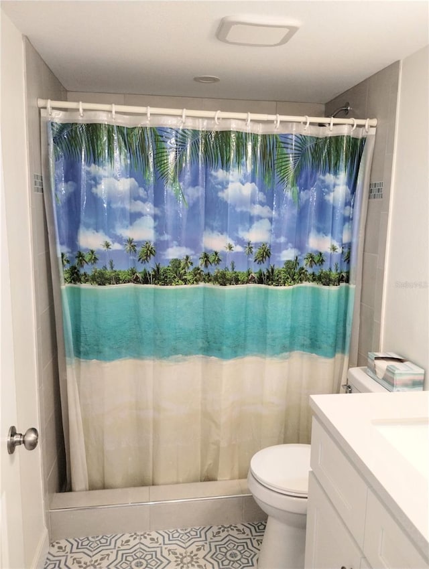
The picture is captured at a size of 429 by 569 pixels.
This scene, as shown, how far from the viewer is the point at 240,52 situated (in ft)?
6.31

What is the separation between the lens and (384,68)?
6.96 ft

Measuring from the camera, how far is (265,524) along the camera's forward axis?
2344 mm

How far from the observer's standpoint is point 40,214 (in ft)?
6.84

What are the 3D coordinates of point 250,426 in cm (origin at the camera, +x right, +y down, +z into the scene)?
(19, 75, 247)

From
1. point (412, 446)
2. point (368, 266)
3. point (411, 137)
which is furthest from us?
point (368, 266)

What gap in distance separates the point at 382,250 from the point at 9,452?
1.74 m

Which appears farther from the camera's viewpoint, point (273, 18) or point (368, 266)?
point (368, 266)

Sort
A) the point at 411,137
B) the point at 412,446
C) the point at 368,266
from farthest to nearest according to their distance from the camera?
the point at 368,266 > the point at 411,137 > the point at 412,446

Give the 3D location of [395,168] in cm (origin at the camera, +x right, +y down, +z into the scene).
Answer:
(82, -53, 211)

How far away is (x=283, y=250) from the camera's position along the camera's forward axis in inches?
91.7

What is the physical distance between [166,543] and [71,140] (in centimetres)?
191

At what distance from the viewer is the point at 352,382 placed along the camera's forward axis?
208 centimetres

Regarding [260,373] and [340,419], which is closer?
[340,419]

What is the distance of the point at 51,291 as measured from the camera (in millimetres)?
2254

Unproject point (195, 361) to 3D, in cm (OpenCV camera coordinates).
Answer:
(-10, 39, 237)

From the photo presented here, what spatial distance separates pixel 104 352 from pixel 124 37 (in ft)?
4.51

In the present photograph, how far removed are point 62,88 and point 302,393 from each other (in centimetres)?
210

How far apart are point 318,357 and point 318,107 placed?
152 centimetres

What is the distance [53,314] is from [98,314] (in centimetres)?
24

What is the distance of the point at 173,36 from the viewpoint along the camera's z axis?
1772 millimetres

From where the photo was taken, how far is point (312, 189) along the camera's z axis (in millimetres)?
2316

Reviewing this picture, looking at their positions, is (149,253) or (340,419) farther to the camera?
(149,253)
